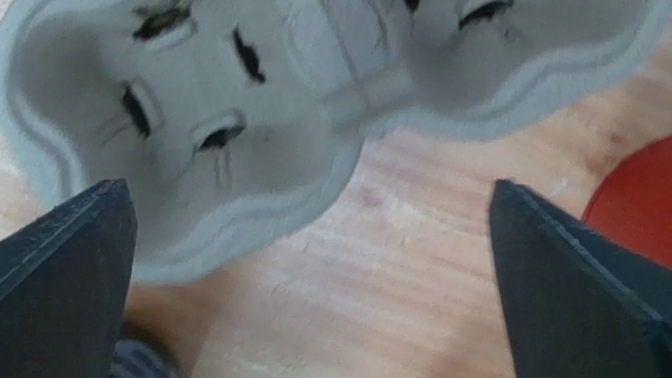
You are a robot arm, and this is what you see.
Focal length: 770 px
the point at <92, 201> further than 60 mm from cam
yes
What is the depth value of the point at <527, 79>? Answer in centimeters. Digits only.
24.3
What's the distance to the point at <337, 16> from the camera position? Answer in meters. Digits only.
0.223
